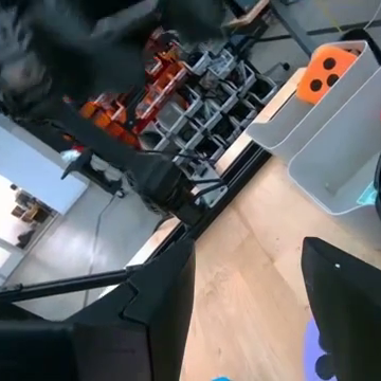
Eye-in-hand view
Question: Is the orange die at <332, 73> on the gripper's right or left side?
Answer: right

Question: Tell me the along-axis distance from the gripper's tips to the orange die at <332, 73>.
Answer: 40.0 centimeters

